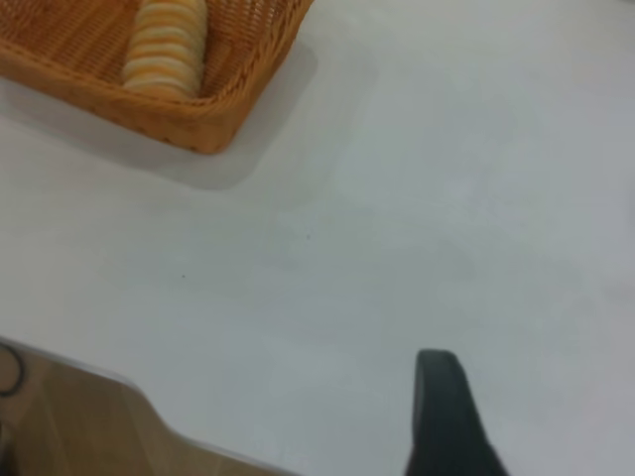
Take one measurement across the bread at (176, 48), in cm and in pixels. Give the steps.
Real size ≈ 6.5 cm
Edge pixels: (129, 44), (204, 51)
Size in the image = √((204 − 129)² + (51 − 44)²) = 75 px
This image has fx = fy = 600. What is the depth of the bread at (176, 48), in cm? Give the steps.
Distance = focal length × real size / size in the image = 600 × 6.5 / 75 = 52.0 cm
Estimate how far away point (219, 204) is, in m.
0.491
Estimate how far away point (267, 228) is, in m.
0.483
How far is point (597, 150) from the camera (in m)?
0.555
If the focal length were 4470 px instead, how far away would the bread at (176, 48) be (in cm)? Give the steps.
Distance = focal length × real size / size in the image = 4470 × 6.5 / 75 = 387.4 cm
